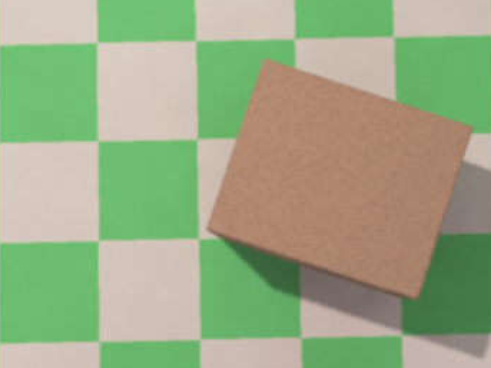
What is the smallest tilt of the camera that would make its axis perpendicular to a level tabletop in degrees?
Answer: 6°.
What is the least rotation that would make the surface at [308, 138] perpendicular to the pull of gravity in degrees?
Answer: 0°.
